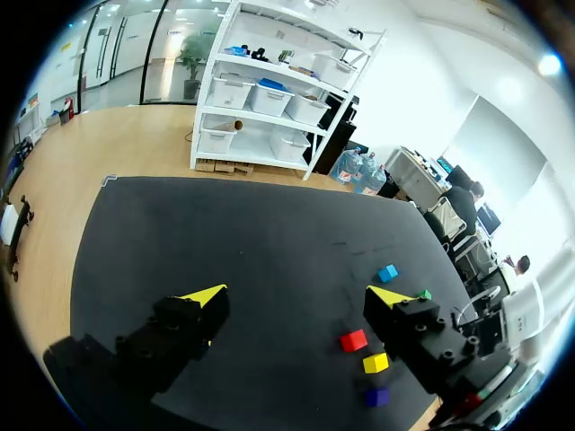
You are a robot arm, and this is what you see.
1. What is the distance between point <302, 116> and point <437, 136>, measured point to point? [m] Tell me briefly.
2.59 metres
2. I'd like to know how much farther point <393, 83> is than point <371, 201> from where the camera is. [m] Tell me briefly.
Something like 1.08 metres.
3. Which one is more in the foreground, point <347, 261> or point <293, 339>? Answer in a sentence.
Point <293, 339> is in front.
